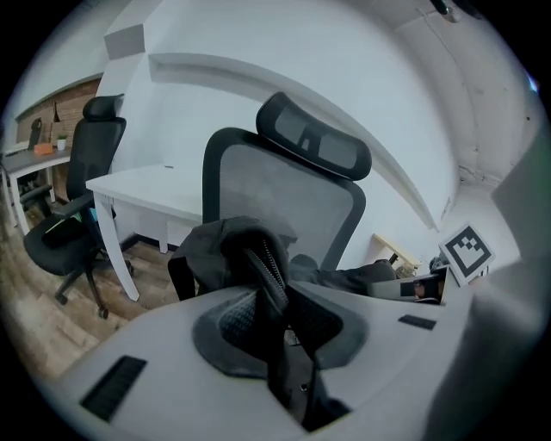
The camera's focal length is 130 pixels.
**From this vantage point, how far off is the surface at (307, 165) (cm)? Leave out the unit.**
33.6

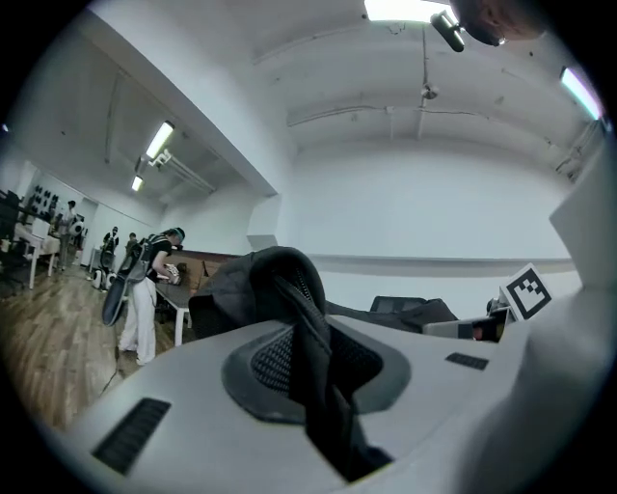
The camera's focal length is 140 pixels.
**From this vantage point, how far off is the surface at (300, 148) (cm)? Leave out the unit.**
185.6

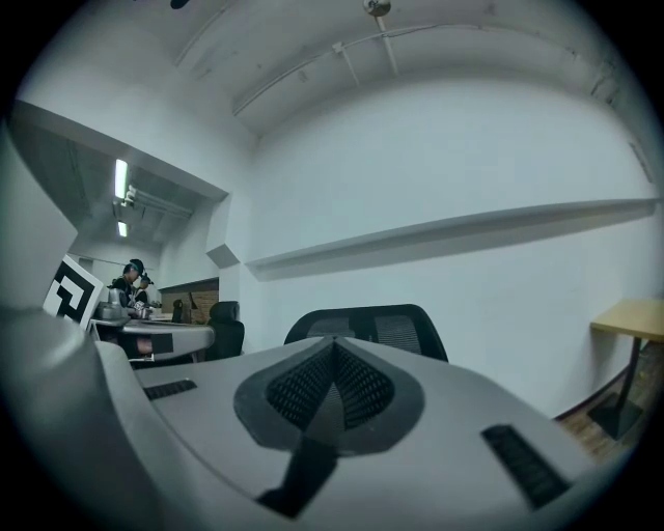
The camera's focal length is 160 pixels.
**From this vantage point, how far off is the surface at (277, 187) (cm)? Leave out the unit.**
110.8

